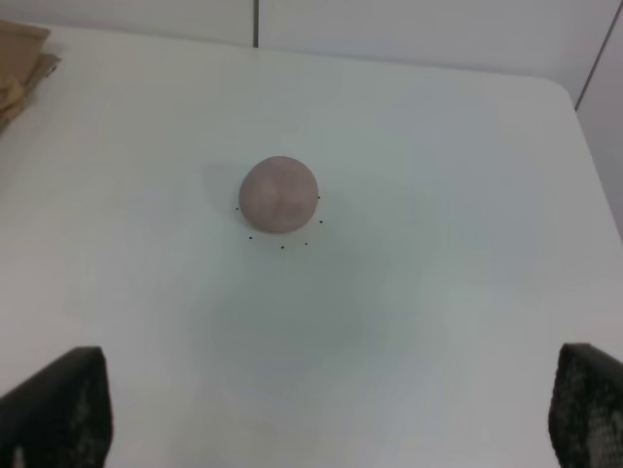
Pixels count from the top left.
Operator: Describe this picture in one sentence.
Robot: A round, dull pinkish-brown object sits on a pale, plain surface with a few small black dots around it, while two dark shapes show at the bottom corners and something brown at the upper left edge.
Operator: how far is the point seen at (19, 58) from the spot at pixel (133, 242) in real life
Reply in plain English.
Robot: Looks like 24.0 cm.
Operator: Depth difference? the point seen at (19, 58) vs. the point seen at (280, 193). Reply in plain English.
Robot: 9.7 cm.
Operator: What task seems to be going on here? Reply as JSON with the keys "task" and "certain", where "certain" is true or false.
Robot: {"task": "possibly reaching for the round object on the pale surface to pick it up", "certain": false}
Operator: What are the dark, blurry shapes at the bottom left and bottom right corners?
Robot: They look like the fingers of the gripper the camera is mounted on.
